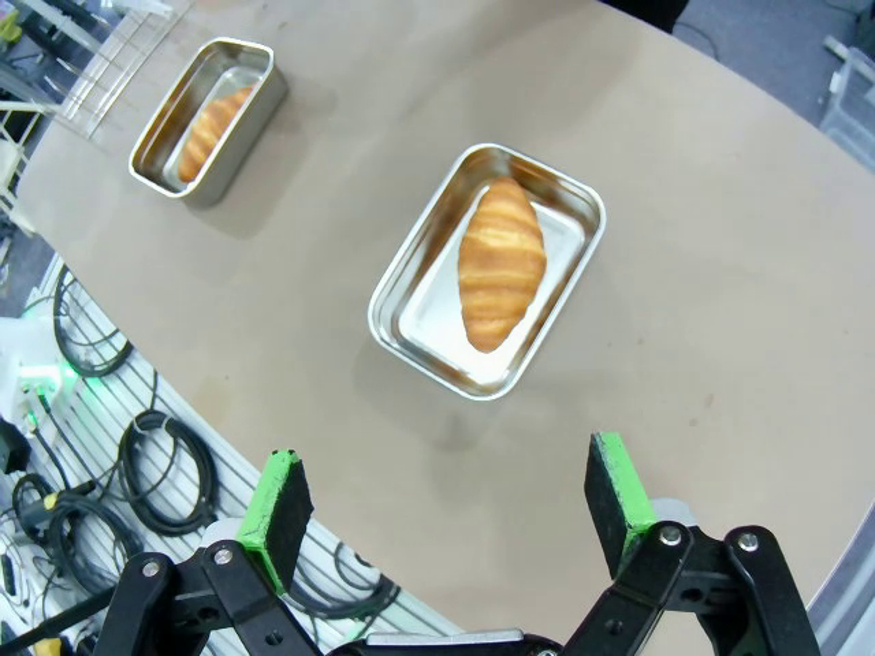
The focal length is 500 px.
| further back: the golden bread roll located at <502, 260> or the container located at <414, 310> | the container |
